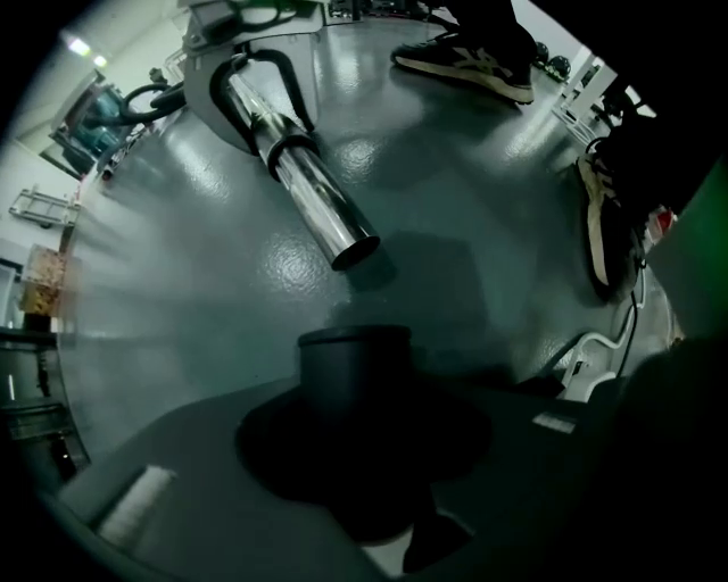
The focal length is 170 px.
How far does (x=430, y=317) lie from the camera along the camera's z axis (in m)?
0.105

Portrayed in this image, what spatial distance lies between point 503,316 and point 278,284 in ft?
0.529

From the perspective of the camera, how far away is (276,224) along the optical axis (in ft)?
0.387

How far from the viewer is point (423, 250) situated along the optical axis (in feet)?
0.371

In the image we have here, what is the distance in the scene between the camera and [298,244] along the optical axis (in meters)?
0.115

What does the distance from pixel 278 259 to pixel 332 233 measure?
0.181 ft

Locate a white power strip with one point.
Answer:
(573, 364)

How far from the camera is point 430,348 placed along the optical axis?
101mm

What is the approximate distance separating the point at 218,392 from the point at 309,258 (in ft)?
0.441

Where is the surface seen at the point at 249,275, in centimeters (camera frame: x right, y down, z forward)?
(-8.3, -1.0, 11.2)

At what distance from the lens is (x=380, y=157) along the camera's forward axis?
0.128 m

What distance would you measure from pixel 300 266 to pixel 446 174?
0.472 ft

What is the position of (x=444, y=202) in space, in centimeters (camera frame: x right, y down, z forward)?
(6.3, -6.8, 12.0)

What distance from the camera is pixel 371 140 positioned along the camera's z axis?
13.2cm

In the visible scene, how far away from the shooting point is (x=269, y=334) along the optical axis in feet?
0.341
